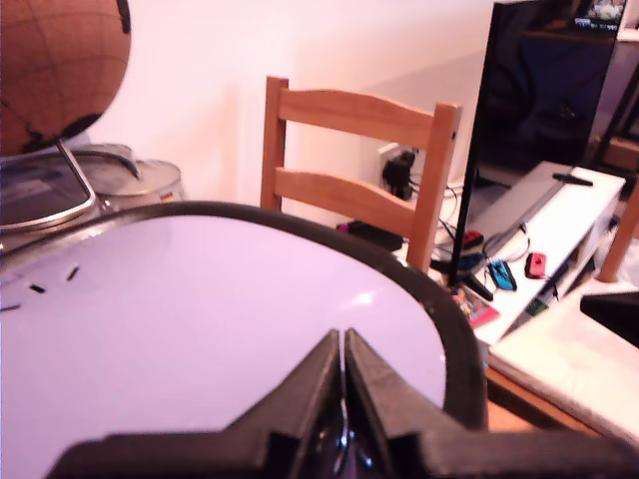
Compute the depth of point (50, 118) in camera coordinates.
Answer: Roughly 38.2 centimeters.
Can you estimate how far point (590, 240) is from point (525, 257)?
Answer: Roughly 33.8 centimeters.
Am I right that point (601, 223) is closer to the camera than point (361, 169), or not? Yes or no?
Answer: No.
Which of point (525, 257) and point (35, 187) is the camera farther from?
Answer: Point (525, 257).
For this image, determine the depth of point (257, 24).
Answer: Roughly 74.8 centimeters.
